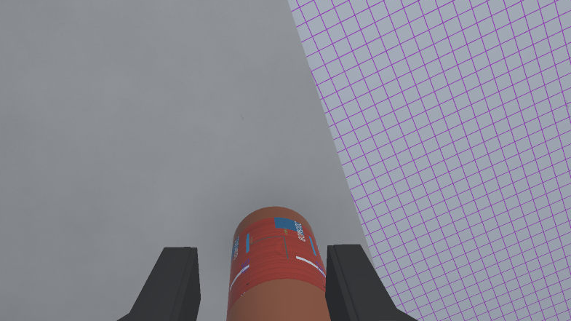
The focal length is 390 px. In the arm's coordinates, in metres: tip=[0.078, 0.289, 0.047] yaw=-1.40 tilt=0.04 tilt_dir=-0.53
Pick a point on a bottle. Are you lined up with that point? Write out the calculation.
Bottle: pixel (276, 269)
Going straight down, the gripper lands at: (257, 171)
Gap right in the image ≈ 0.007 m
Gap up in the image ≈ -0.023 m
Image right, in the arm's axes = (cos(yaw), sin(yaw)) = (cos(-1.40), sin(-1.40)) = (0.170, -0.985)
Image up, in the arm's axes = (-sin(yaw), cos(yaw)) = (0.985, 0.170)
Move = gap right × image right + gap up × image up = 0.007 × (0.170, -0.985) + (-0.023) × (0.985, 0.170) = (-0.021, -0.011) m
New position = tip + move = (0.078, 0.289) + (-0.021, -0.011) = (0.057, 0.278) m
Distance to move = √((-0.021)² + (-0.011)²) = 0.024 m
Lined up (within 0.02 m)? 0.024 ≥ 0.02, so no
